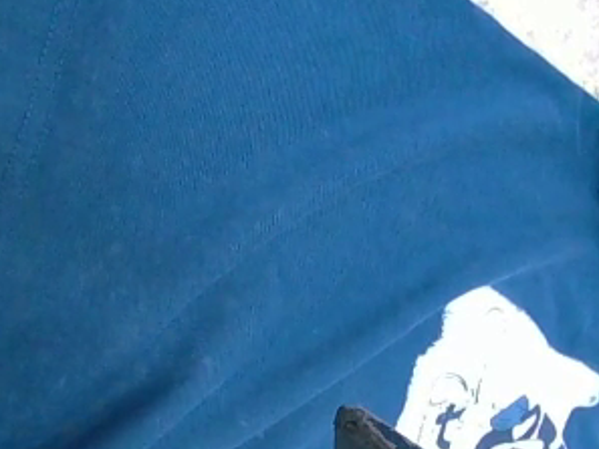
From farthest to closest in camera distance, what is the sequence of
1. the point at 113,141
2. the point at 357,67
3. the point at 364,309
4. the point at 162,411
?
the point at 364,309
the point at 357,67
the point at 162,411
the point at 113,141

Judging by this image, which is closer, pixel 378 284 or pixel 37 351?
pixel 37 351

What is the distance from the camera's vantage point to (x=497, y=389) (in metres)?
0.423

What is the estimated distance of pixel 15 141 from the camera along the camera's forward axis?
0.683 feet

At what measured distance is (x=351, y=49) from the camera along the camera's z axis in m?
0.297

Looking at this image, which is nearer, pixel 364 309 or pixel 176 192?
pixel 176 192

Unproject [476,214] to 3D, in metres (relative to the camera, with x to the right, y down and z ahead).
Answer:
(0.077, -0.003, 0.371)

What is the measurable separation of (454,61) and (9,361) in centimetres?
21.8

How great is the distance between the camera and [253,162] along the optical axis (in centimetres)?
27.1

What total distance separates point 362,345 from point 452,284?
61mm

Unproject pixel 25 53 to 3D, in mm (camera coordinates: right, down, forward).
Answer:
(-72, -46, 207)

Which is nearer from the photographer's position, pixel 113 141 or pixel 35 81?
pixel 35 81

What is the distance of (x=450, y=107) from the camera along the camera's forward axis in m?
0.343

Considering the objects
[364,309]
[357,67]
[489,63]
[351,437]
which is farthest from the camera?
[489,63]

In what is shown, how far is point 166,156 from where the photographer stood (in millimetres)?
245

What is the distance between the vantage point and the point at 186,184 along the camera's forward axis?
0.252 metres

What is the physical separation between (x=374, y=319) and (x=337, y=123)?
0.085 metres

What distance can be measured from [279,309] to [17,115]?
0.124 m

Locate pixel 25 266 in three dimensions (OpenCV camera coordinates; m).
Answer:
(-0.077, 0.011, 0.215)

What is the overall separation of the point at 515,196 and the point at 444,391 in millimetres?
98

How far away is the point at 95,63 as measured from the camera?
223 mm

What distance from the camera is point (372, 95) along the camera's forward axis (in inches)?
12.14

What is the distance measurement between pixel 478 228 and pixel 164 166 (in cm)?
17.8
